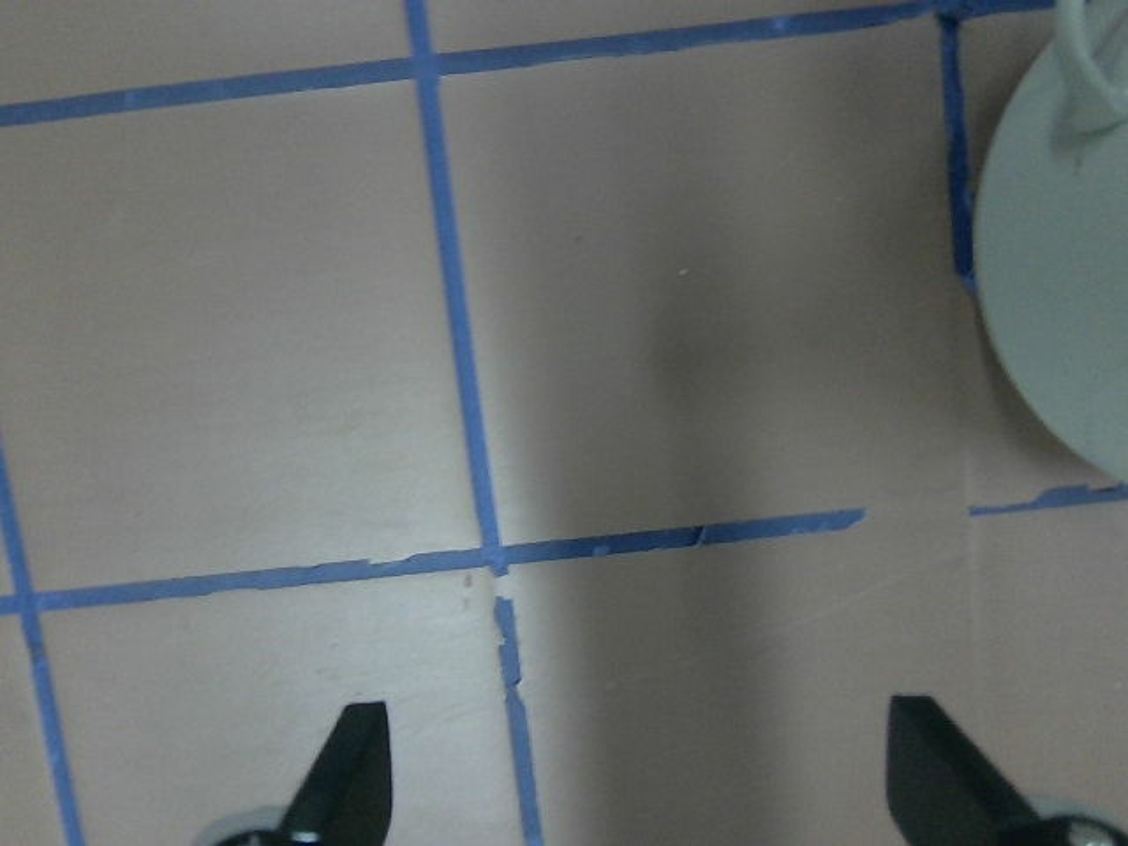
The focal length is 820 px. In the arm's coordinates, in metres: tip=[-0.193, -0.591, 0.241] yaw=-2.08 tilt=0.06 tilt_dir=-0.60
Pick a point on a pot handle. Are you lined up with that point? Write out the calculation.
Pot handle: at (1098, 104)
Spot straight below the gripper: (595, 515)
Error right in the image ~ 0.197 m
Error up in the image ~ 0.170 m
Image right, in the arm's axes = (cos(yaw), sin(yaw)) = (cos(-2.08), sin(-2.08)) = (-0.487, -0.873)
Image up, in the arm's axes = (-sin(yaw), cos(yaw)) = (0.873, -0.487)
Move = error right * image right + error up * image up = 0.197 * (-0.487, -0.873) + 0.170 * (0.873, -0.487) = (0.052, -0.255) m
Target = tip + move = (-0.193, -0.591) + (0.052, -0.255) = (-0.141, -0.846) m
Distance to move = sqrt(0.052**2 + (-0.255)**2) = 0.260 m
Lined up (within 0.02 m)? 0.260 >= 0.02, so no
